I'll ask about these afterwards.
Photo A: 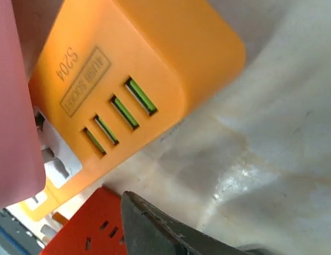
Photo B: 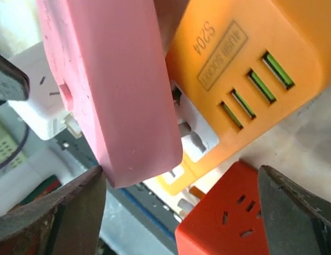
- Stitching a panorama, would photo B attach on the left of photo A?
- yes
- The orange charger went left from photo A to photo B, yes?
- no
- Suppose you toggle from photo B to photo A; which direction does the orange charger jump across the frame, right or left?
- left
